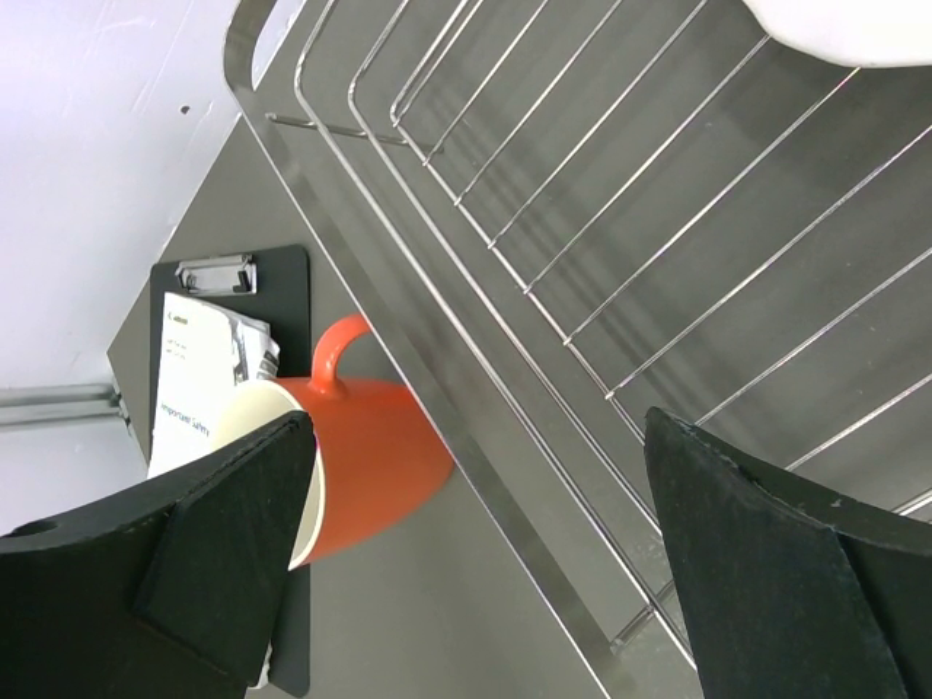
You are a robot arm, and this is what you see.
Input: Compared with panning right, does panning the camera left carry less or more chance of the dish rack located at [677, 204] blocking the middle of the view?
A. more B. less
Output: B
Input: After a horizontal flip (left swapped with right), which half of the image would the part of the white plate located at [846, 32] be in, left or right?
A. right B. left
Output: B
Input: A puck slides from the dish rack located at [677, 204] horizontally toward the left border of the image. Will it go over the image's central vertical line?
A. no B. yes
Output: B
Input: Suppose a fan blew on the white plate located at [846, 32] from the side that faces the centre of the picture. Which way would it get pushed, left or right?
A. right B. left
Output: A
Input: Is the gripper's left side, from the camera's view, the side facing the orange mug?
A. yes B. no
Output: A
